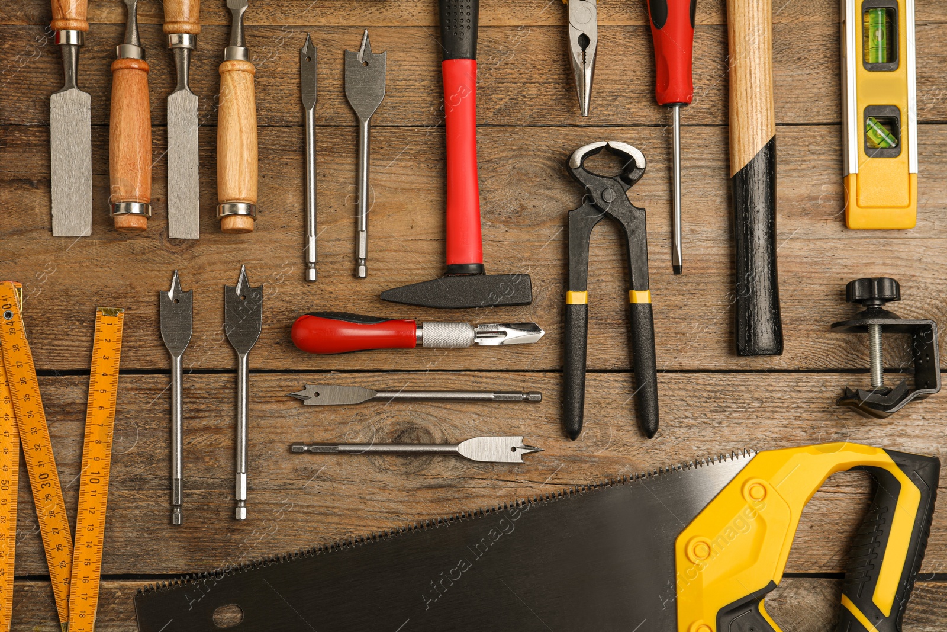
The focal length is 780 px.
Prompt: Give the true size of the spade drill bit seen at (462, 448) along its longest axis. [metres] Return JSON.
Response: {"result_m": 0.154}

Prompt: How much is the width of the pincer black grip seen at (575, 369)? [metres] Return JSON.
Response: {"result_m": 0.013}

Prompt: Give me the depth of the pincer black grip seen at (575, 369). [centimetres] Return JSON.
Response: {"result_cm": 46.7}

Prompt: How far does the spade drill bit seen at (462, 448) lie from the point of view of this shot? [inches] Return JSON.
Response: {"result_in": 18.6}

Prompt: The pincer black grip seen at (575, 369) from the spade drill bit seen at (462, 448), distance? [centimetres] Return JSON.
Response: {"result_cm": 8.4}

